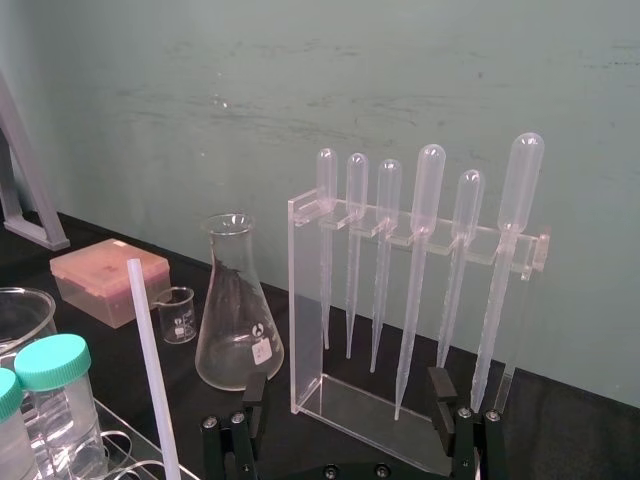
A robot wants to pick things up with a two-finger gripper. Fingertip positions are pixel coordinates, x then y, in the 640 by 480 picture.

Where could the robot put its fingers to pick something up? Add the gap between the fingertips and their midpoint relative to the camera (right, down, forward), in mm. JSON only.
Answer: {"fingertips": [[148, 326], [207, 313]], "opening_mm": 61, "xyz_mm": [-158, 80, 426]}

